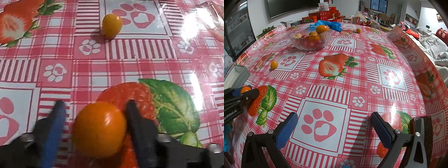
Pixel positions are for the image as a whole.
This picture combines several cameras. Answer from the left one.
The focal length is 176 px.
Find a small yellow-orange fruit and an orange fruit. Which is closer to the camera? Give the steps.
Small yellow-orange fruit: pixel (111, 25), depth ≈ 15.9 cm
Orange fruit: pixel (99, 129), depth ≈ 8.7 cm
Comparison: 8.7 < 15.9
Answer: orange fruit
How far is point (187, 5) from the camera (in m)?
0.21
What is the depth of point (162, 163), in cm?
6.3
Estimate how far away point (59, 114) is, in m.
0.10
